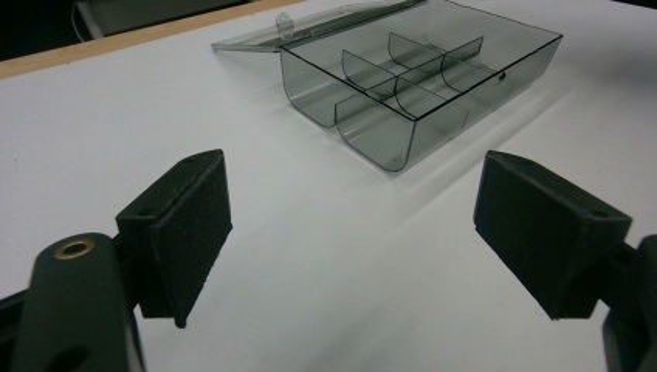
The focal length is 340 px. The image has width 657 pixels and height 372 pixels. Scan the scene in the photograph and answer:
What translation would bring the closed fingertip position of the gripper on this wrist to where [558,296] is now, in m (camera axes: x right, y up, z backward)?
(0.043, -0.024, 0.035)

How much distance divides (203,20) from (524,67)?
0.393 m

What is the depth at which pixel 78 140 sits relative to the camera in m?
0.235

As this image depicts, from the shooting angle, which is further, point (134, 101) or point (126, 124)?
point (134, 101)

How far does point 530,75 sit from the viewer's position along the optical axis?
260 mm

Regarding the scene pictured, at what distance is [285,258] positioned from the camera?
0.169 metres

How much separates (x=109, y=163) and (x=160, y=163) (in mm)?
33

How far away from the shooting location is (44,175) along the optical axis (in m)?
0.209

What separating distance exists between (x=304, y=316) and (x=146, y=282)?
88 mm

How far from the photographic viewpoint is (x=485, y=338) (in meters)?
0.140

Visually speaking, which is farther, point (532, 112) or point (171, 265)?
point (532, 112)

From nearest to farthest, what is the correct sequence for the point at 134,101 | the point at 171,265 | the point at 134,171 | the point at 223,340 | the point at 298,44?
the point at 171,265, the point at 223,340, the point at 134,171, the point at 298,44, the point at 134,101

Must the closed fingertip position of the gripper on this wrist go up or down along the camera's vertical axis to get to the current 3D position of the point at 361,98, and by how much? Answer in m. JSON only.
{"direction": "up", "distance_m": 0.053}

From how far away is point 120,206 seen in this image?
0.628ft

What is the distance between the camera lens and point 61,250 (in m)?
0.066

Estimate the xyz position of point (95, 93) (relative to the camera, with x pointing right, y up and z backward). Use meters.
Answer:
(-0.195, 0.077, -0.279)

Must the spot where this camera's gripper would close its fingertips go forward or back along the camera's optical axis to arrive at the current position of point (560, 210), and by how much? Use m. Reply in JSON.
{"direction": "back", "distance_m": 0.037}

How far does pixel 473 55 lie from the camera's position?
12.09 inches

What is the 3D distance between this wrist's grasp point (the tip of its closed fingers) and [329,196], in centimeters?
8.7

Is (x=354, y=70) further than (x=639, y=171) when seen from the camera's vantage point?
Yes

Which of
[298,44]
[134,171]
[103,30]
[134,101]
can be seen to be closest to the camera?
[134,171]

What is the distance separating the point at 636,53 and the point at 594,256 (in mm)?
397

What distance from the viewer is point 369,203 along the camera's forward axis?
194 mm

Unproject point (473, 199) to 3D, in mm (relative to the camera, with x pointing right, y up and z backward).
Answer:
(85, -8, -197)

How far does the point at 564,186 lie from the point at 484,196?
0.023 meters

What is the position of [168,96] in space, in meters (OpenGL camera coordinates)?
(-0.132, 0.074, -0.276)

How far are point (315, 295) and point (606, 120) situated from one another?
0.261 meters
